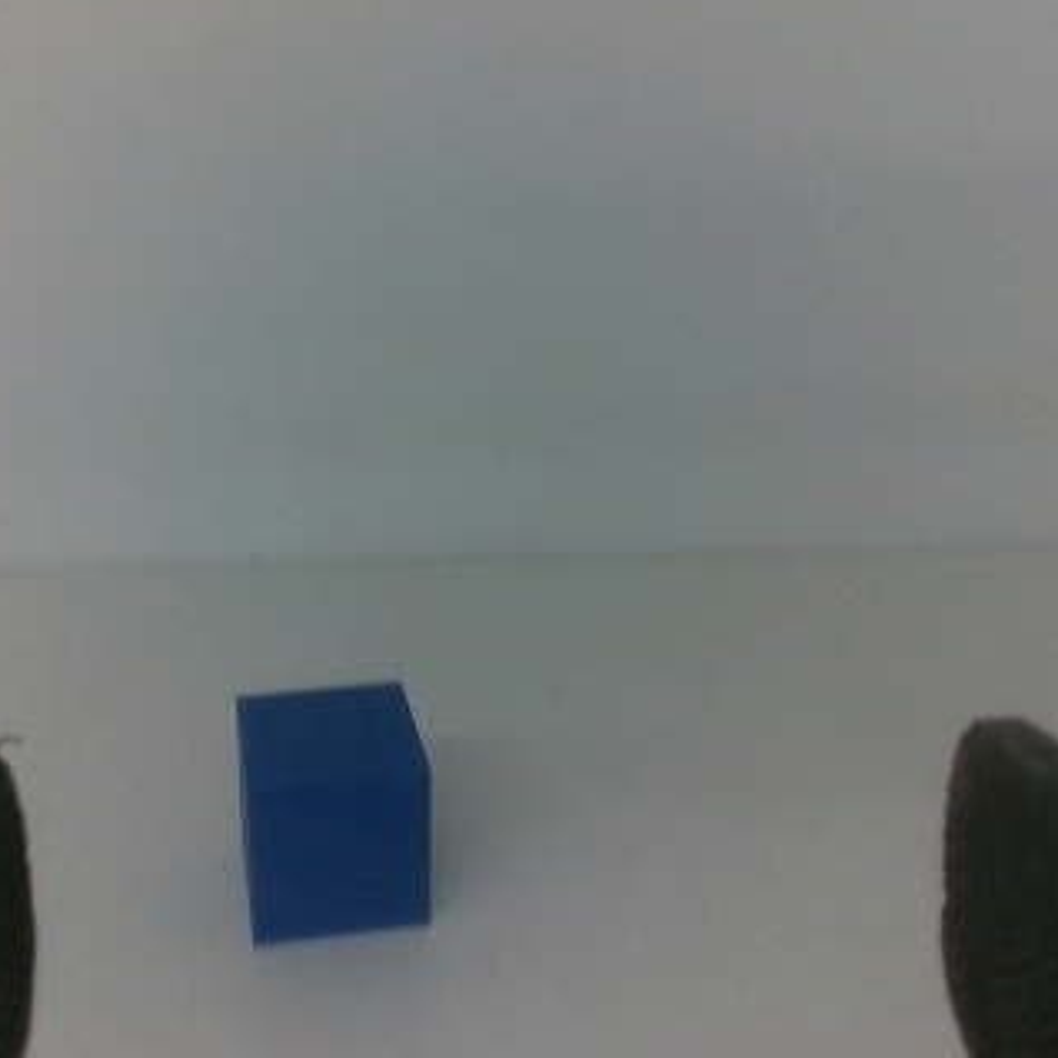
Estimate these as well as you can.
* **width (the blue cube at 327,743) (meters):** 0.049
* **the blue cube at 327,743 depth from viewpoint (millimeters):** 422
